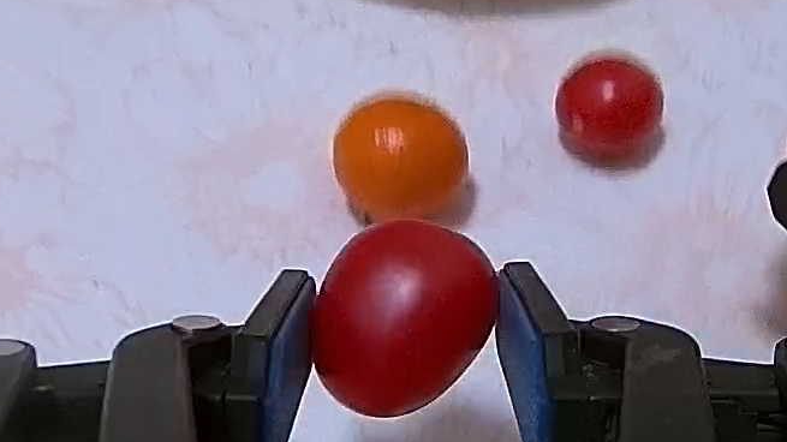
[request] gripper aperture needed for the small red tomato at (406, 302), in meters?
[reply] 0.028
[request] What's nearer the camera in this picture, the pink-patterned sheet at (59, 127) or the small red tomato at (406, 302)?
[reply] small red tomato
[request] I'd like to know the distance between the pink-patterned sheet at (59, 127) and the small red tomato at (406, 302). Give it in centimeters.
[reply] 18.5
